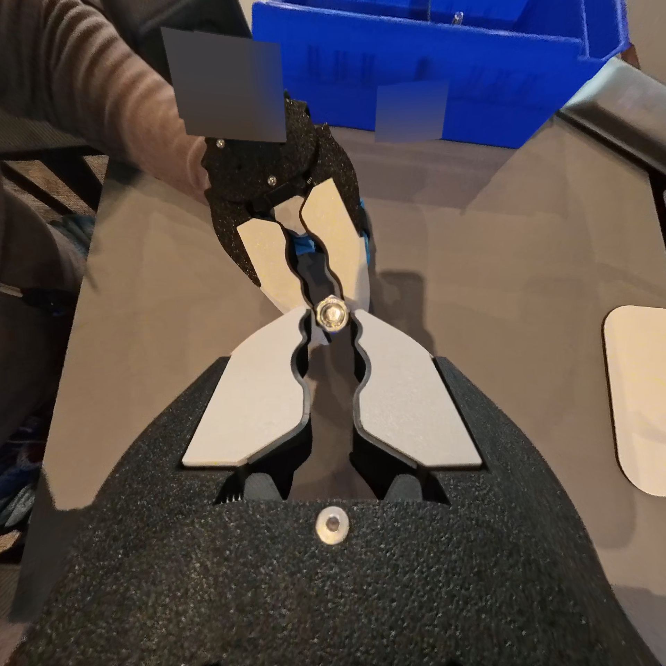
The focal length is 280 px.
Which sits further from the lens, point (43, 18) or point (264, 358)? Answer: point (43, 18)
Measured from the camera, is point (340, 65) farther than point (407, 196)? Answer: No.
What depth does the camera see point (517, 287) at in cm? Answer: 27.6
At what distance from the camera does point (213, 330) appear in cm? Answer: 25.8
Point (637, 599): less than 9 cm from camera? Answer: No.
